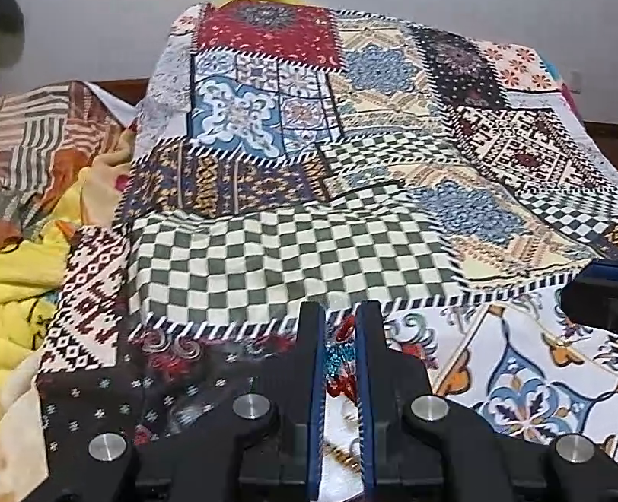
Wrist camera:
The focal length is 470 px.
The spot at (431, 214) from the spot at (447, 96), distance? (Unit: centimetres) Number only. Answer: 38.0
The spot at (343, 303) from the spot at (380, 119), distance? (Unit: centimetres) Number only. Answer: 40.1
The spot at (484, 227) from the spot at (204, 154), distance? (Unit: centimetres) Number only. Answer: 33.6
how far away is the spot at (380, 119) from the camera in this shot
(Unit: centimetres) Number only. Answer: 65.3
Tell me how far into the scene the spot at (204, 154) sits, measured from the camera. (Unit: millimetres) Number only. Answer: 554
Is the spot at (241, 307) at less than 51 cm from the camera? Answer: yes
